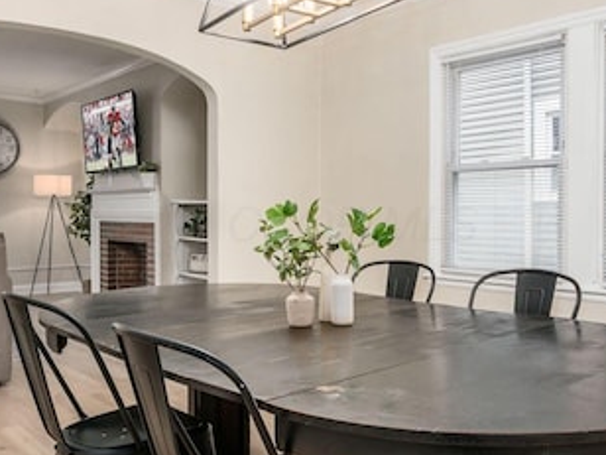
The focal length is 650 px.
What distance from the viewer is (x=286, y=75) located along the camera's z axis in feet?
15.7

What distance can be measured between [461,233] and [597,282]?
968mm

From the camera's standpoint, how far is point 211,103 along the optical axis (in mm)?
4524

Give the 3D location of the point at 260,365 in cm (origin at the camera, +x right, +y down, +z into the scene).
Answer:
(-10, 32, 154)

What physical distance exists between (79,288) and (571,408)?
827 cm

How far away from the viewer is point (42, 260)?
28.0 feet

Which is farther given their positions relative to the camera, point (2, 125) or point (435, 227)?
point (2, 125)

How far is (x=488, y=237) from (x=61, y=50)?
4.41 metres

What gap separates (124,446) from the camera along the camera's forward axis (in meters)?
1.76

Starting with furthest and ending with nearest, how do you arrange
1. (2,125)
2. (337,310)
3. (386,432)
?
(2,125)
(337,310)
(386,432)

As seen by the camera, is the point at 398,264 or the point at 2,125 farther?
the point at 2,125

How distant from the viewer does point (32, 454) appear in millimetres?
2953

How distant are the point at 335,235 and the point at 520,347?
2.28 ft

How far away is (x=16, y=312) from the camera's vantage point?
5.75 ft

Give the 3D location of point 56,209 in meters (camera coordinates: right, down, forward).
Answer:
(-3.12, -0.23, 8.53)

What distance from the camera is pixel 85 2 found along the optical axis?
3.89 m

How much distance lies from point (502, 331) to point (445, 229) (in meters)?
2.20

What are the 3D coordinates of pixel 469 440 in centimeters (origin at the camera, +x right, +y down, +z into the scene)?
(27, 35, 104)

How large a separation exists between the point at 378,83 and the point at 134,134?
9.38ft

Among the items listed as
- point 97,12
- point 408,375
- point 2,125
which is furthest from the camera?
point 2,125

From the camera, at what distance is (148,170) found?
623 cm

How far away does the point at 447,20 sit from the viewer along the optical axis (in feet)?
13.1

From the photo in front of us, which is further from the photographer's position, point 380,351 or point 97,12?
point 97,12
